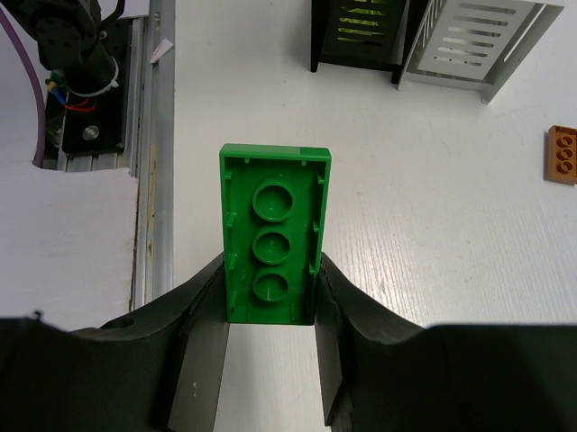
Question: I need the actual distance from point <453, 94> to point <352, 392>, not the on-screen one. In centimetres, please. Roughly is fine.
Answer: approx 45cm

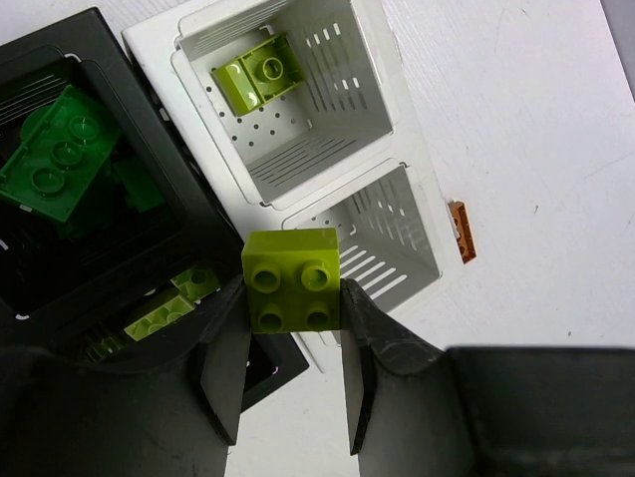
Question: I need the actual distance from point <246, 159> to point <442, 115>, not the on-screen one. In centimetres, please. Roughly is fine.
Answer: approx 19cm

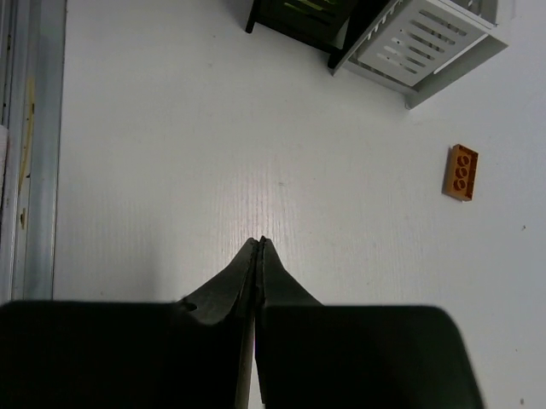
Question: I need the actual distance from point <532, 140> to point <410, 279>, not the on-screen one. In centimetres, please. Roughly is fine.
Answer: approx 29cm

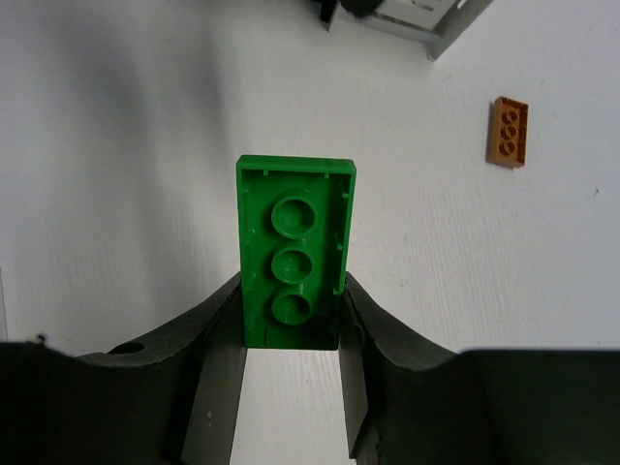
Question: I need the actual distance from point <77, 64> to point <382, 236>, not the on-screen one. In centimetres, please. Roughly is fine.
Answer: approx 28cm

